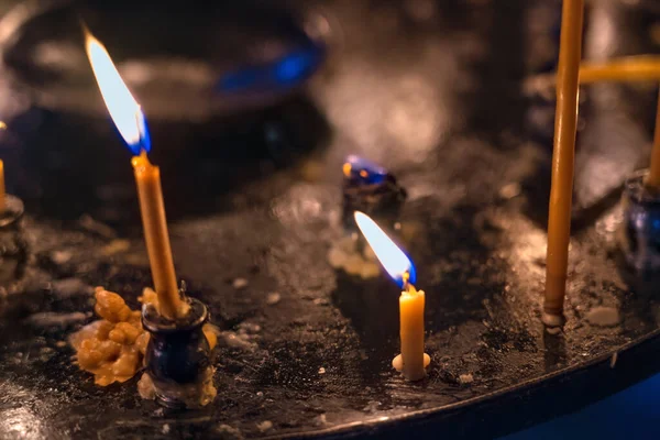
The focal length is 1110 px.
Q1. Along the viewing direction, how far away is point <67, 352>?
a: 27 centimeters b: 55 centimeters c: 78 centimeters d: 38 centimeters
A1. d

Q2. what is distance of the metal candle holder @ <177, 354> to the camera
a: 75 centimeters b: 16 centimeters c: 164 centimeters d: 34 centimeters
A2. d

Q3. What is the depth value of the candle @ <142, 177>?
a: 8 centimeters b: 4 centimeters c: 31 centimeters d: 16 centimeters
A3. c

Q4. Point <188, 178> closer than 30 centimeters to the lens?
a: Yes b: No
A4. b

Q5. what depth is the candle stub at
a: 20 centimeters b: 61 centimeters c: 12 centimeters d: 35 centimeters
A5. d

